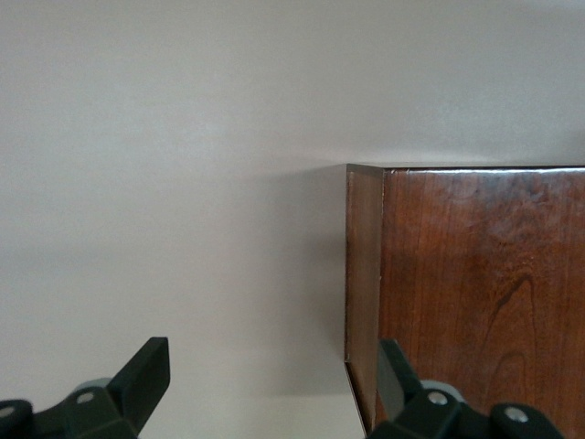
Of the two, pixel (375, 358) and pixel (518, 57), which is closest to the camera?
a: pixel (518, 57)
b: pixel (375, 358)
b
